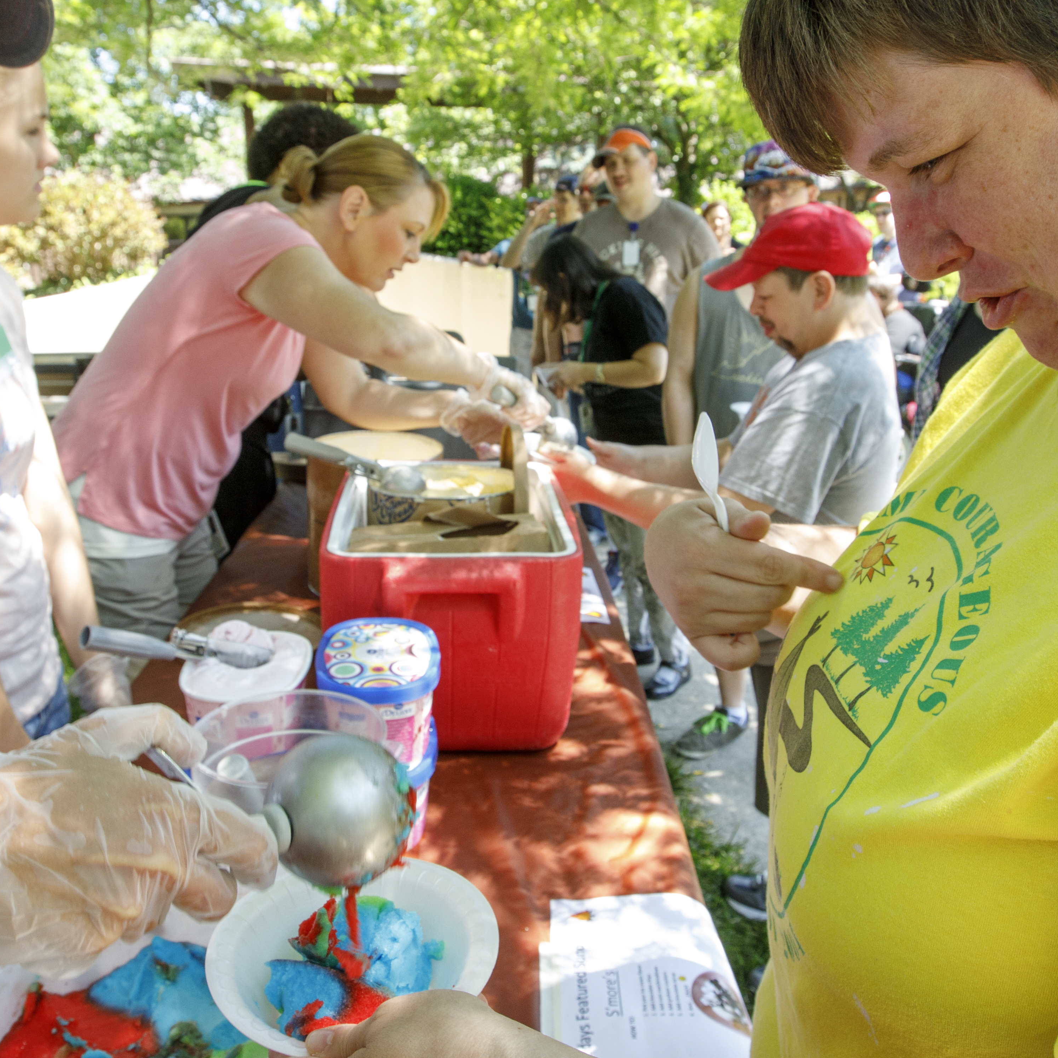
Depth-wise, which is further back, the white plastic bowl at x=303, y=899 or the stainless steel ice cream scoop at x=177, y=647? The stainless steel ice cream scoop.
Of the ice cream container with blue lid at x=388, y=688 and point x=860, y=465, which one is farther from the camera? Point x=860, y=465.
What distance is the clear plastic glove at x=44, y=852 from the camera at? About 55.8 cm.
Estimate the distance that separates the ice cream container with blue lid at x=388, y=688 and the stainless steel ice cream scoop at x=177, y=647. About 23.5 cm.
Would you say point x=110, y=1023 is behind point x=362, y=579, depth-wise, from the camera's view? No.
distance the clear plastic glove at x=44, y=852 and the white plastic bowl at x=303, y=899 About 14.5 cm.
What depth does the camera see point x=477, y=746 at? About 104.0 cm.
